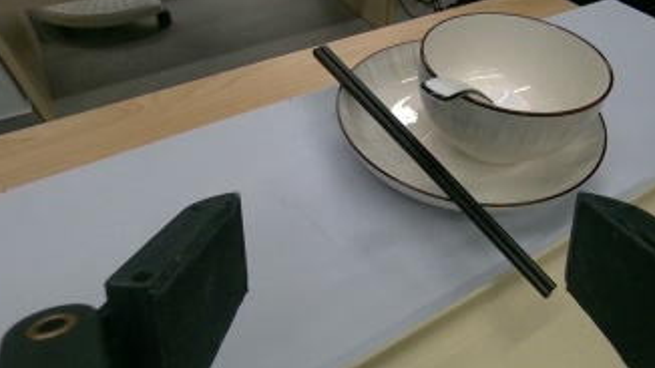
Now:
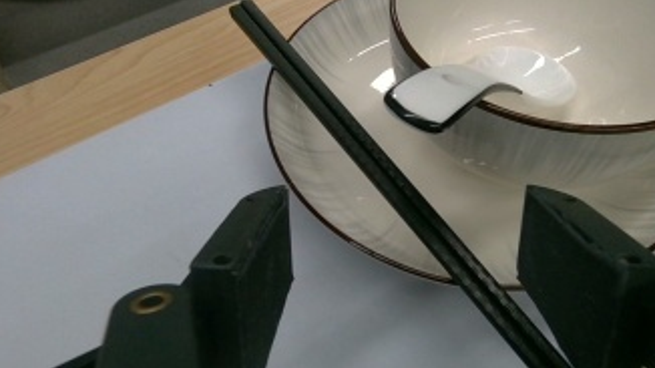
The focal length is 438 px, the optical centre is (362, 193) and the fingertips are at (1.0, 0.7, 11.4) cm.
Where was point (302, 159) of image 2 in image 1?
[358, 141]
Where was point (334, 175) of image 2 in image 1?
[376, 152]
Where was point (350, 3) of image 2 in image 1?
[389, 53]
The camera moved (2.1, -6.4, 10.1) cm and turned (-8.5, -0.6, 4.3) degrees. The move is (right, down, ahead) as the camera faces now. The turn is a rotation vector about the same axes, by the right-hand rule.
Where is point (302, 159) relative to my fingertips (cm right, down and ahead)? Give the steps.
Match in image 1: (358, 141)
Lens distortion: small
With the camera's turn undone = (358, 141) rotated by (8.5, 0.6, -4.3) degrees = (356, 74)
Shift in y = 74 - 159 = -85 px
Pixels from centre = 74 - 193 = -119 px
Depth = (focal length · move down - pixels from centre · move ahead) / shift = (438 · (-6.4) - (-119) · 10.1) / (-85) = (-2803.2 - (-1201.9)) / (-85) = -1601.3 / (-85) = 18.8 cm
Right of the camera = (x - centre x) · depth / focal length = (302 - 362) · 18.8 / 438 = -2.6 cm
Down from the camera = (y - centre y) · depth / focal length = (159 - 193) · 18.8 / 438 = -1.5 cm
Offset = (right, down, depth) - fingertips = (-2.6, -1.5, 18.8) - (1.0, 0.7, 11.4) = (-3.6, -2.2, 7.4) cm
Between the fingers? no
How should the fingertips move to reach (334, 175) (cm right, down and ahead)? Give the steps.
Match in image 1: (376, 152)
Lens distortion: small
With the camera's turn undone = (376, 152) rotated by (8.5, 0.6, -4.3) degrees = (375, 84)
Shift in y = 84 - 175 = -91 px
Pixels from centre = 84 - 193 = -109 px
Depth = (focal length · move down - pixels from centre · move ahead) / shift = (438 · (-6.4) - (-109) · 10.1) / (-91) = (-2803.2 - (-1100.9)) / (-91) = -1702.3 / (-91) = 18.7 cm
Right of the camera = (x - centre x) · depth / focal length = (334 - 362) · 18.7 / 438 = -1.2 cm
Down from the camera = (y - centre y) · depth / focal length = (175 - 193) · 18.7 / 438 = -0.8 cm
Offset = (right, down, depth) - fingertips = (-1.2, -0.8, 18.7) - (1.0, 0.7, 11.4) = (-2.2, -1.5, 7.3) cm
Between the fingers? no
